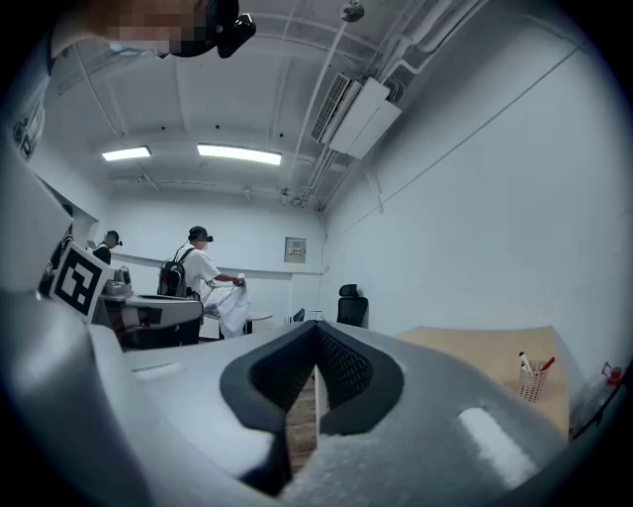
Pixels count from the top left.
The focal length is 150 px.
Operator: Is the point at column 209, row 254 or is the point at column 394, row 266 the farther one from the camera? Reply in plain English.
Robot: In terms of distance to the camera, between the point at column 209, row 254 and the point at column 394, row 266 the larger belongs to the point at column 209, row 254.
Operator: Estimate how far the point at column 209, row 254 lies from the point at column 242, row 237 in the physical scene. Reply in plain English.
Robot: The distance separating the point at column 242, row 237 and the point at column 209, row 254 is roughly 0.72 m.
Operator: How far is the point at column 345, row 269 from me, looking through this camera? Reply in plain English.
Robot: The scene depth at the point at column 345, row 269 is 2.33 m.
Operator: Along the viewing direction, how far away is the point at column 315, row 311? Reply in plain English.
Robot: Seen from the camera, the point at column 315, row 311 lies at a depth of 2.79 m.
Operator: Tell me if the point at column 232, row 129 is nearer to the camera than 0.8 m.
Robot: nope
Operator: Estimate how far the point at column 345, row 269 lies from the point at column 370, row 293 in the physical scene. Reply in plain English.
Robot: The segment joining the point at column 370, row 293 and the point at column 345, row 269 has a length of 0.66 m.
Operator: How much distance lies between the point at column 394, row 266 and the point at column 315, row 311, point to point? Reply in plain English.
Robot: The vector from the point at column 394, row 266 to the point at column 315, row 311 has a length of 1.89 m.
